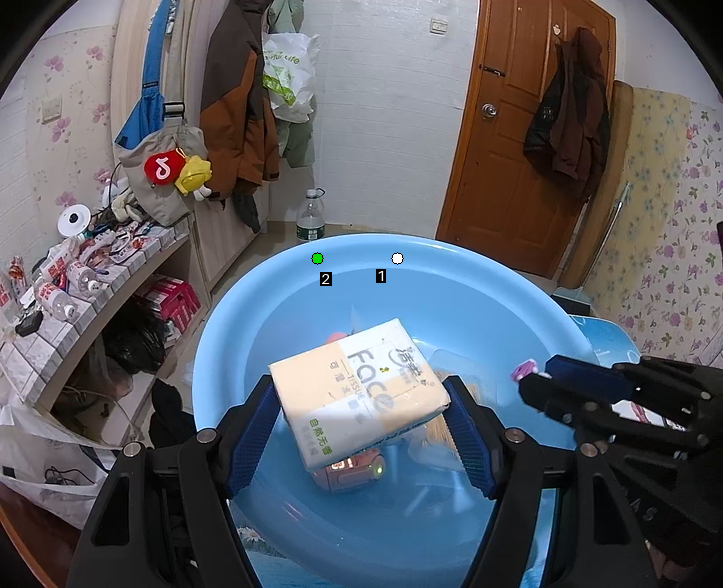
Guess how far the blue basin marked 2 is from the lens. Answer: Maybe 8.8 inches.
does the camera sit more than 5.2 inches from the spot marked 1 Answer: yes
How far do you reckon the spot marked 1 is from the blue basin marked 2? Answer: They're about 2.9 inches apart.
